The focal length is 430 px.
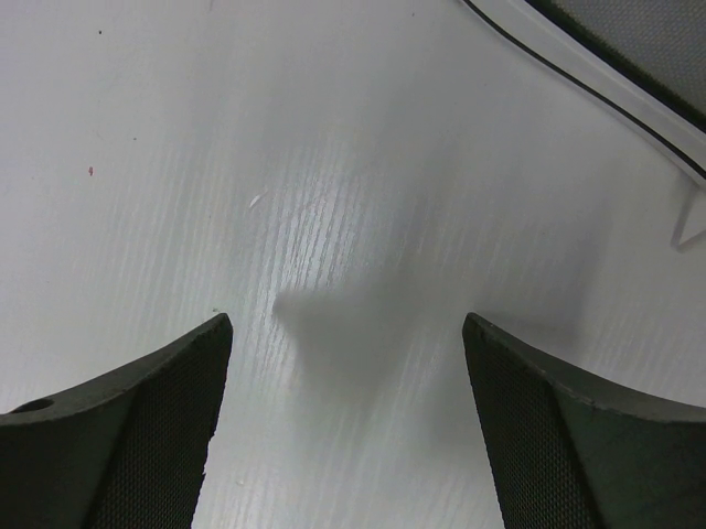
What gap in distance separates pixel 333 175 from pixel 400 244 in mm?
35

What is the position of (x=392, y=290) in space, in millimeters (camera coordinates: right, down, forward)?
(15, 9, 157)

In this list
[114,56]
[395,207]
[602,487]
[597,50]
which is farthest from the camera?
[114,56]

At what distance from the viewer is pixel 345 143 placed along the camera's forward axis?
15.7 cm

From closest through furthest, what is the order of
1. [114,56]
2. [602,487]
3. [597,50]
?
[602,487], [597,50], [114,56]

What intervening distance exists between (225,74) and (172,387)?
4.82 inches

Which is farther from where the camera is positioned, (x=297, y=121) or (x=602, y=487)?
(x=297, y=121)

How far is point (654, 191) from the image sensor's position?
0.439ft

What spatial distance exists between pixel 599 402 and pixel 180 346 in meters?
0.10

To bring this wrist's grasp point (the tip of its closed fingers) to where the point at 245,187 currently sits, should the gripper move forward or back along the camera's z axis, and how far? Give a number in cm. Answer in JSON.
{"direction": "forward", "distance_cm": 1.9}

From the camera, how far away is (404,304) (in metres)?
0.16

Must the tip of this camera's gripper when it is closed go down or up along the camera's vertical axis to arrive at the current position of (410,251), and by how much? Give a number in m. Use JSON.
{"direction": "up", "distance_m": 0.026}

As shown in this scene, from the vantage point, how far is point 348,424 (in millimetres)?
165

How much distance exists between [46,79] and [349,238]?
15.4cm

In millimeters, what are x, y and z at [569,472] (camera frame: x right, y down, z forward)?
(40, 38, 78)

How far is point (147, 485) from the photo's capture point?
0.291 ft

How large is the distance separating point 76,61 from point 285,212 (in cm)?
11.6

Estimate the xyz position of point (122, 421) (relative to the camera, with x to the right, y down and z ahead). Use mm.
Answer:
(-42, 29, 79)

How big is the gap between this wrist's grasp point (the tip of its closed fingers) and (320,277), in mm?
24

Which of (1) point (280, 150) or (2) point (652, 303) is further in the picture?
(1) point (280, 150)

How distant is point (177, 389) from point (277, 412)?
0.08 meters

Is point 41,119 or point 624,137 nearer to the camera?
point 624,137

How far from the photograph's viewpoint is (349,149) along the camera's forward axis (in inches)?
6.18

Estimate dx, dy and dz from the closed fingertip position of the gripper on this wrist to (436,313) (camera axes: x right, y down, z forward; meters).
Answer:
(0.032, -0.004, 0.005)

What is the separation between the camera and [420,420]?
15.8 centimetres

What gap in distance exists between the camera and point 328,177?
0.524 feet

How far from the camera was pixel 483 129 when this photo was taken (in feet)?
0.48
